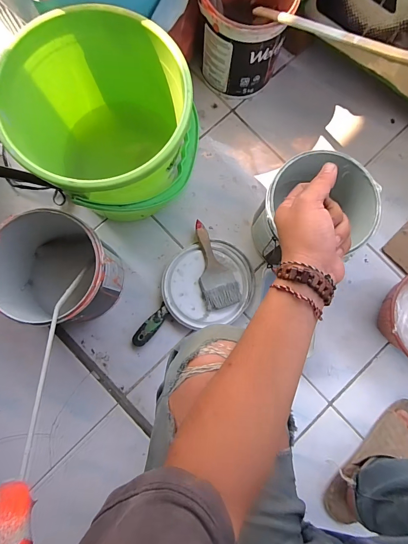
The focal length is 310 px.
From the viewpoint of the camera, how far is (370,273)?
67.4 cm

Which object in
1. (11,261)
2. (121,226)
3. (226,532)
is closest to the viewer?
(226,532)

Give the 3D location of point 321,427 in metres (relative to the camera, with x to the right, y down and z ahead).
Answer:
(0.238, 0.315, 0.635)

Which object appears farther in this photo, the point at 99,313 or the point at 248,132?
the point at 248,132

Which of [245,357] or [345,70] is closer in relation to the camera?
[245,357]

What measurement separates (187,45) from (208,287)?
497 millimetres

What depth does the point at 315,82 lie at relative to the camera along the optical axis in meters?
0.732

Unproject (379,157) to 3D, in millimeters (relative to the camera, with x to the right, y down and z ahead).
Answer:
(398, -261, 712)

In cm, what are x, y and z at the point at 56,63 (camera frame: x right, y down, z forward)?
(-24.4, -34.4, 51.7)

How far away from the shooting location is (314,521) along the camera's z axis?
63.5 cm

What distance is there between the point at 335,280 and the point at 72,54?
22.06 inches

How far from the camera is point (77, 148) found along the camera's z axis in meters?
0.653

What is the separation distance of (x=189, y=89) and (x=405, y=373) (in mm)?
711

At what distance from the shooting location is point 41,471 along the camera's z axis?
0.571 m

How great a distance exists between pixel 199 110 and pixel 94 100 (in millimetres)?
230

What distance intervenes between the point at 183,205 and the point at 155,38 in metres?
0.300

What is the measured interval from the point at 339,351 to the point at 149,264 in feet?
1.443

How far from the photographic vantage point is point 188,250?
647mm

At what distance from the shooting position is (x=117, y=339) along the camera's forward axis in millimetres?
639

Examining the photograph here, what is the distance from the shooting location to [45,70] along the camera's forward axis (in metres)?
0.510

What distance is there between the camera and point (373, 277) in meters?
0.672

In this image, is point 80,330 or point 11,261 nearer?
point 11,261

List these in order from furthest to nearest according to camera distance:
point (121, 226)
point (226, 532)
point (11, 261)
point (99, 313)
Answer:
point (121, 226) > point (99, 313) > point (11, 261) > point (226, 532)
